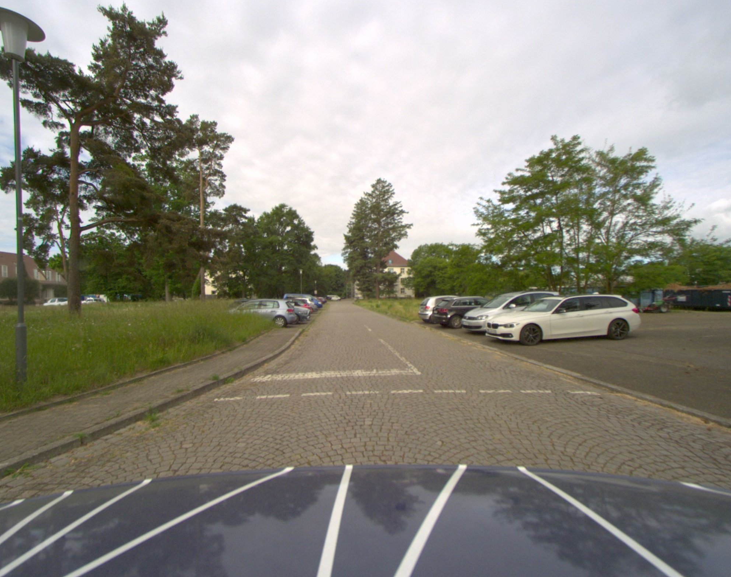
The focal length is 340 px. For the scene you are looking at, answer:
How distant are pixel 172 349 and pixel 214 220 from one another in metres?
58.4

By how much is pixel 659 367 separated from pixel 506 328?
351 centimetres

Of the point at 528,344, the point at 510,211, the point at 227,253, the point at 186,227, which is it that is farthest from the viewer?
the point at 227,253

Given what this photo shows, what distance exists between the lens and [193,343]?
8327 millimetres

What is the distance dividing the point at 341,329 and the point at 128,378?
449 inches

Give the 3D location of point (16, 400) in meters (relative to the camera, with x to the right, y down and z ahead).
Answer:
(-4.77, 1.54, 4.30)

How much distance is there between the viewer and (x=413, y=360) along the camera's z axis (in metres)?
8.68

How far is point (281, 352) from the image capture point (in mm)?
9826

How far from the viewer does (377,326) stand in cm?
1771

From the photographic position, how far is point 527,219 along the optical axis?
21008mm

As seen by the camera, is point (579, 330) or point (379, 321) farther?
point (379, 321)

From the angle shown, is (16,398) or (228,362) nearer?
(16,398)

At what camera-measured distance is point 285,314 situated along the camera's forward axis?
16.6 meters

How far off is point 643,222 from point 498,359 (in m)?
16.4

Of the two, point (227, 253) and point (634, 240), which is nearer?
point (634, 240)

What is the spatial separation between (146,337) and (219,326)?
3.57m

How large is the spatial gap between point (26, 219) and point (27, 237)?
2794 millimetres

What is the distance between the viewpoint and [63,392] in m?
4.79

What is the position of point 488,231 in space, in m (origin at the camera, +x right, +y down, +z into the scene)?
(7.69, -3.54, 21.80)

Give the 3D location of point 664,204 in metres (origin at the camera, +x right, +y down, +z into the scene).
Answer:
(17.07, -4.76, 20.34)

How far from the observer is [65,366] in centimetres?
560

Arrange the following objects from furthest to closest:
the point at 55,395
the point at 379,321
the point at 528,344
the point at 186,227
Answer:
the point at 379,321, the point at 186,227, the point at 528,344, the point at 55,395

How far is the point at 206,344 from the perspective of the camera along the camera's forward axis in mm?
8583
